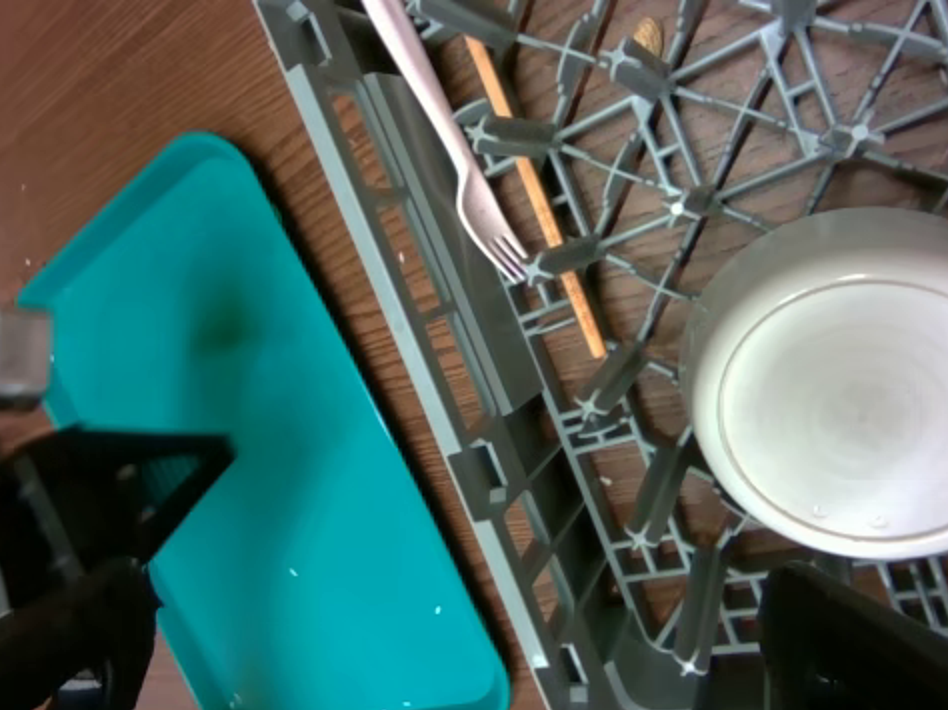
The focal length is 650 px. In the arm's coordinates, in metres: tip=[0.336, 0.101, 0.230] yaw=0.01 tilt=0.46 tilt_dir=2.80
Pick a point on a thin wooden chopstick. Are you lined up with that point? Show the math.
Thin wooden chopstick: at (495, 91)
Where the gripper would land: (674, 310)
Offset right in the image ≈ -0.080 m
Offset up in the image ≈ 0.095 m
Image right, in the arm's axes = (cos(yaw), sin(yaw)) = (cos(0.01), sin(0.01)) = (1.000, 0.010)
Image up, in the arm's axes = (-sin(yaw), cos(yaw)) = (-0.010, 1.000)
Move = offset right · image right + offset up · image up = -0.080 · (1.000, 0.010) + 0.095 · (-0.010, 1.000) = (-0.081, 0.094) m
New position = tip + move = (0.336, 0.101) + (-0.081, 0.094) = (0.255, 0.195) m
Distance to move = √((-0.081)² + 0.094²) = 0.124 m
Lined up (within 0.02 m)? 0.124 ≥ 0.02, so no
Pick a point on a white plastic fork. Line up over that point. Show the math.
White plastic fork: at (483, 217)
Where the gripper would land: (674, 310)
Offset right in the image ≈ -0.087 m
Offset up in the image ≈ 0.041 m
Image right, in the arm's axes = (cos(yaw), sin(yaw)) = (cos(0.01), sin(0.01)) = (1.000, 0.010)
Image up, in the arm's axes = (-sin(yaw), cos(yaw)) = (-0.010, 1.000)
Move = offset right · image right + offset up · image up = -0.087 · (1.000, 0.010) + 0.041 · (-0.010, 1.000) = (-0.087, 0.040) m
New position = tip + move = (0.336, 0.101) + (-0.087, 0.040) = (0.249, 0.141) m
Distance to move = √((-0.087)² + 0.040²) = 0.096 m
Already lined up (within 0.02 m)? 0.096 ≥ 0.02, so no
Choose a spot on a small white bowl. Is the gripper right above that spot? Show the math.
Small white bowl: at (877, 377)
Where the gripper would land: (674, 310)
Offset right in the image ≈ 0.069 m
Offset up in the image ≈ 0.003 m
Image right, in the arm's axes = (cos(yaw), sin(yaw)) = (cos(0.01), sin(0.01)) = (1.000, 0.010)
Image up, in the arm's axes = (-sin(yaw), cos(yaw)) = (-0.010, 1.000)
Move = offset right · image right + offset up · image up = 0.069 · (1.000, 0.010) + 0.003 · (-0.010, 1.000) = (0.069, 0.004) m
New position = tip + move = (0.336, 0.101) + (0.069, 0.004) = (0.405, 0.105) m
Distance to move = √(0.069² + 0.004²) = 0.069 m
Lined up (within 0.02 m)? 0.069 ≥ 0.02, so no
